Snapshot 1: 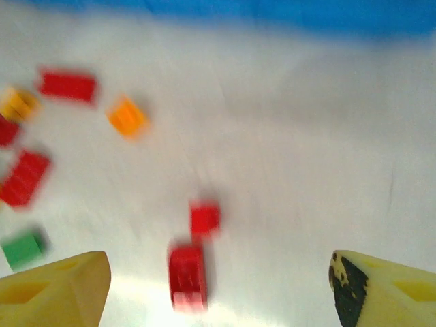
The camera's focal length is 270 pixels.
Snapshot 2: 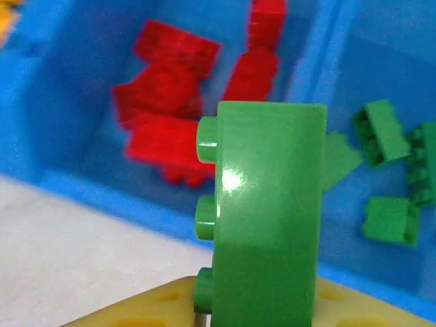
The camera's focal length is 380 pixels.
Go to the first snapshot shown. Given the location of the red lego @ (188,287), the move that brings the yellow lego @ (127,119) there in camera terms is 7 cm to the right, 17 cm down and 3 cm back.
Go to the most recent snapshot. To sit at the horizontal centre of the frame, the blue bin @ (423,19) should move left.
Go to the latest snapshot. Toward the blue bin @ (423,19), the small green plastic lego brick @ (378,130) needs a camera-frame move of 4 cm to the right, 9 cm up and 1 cm forward.
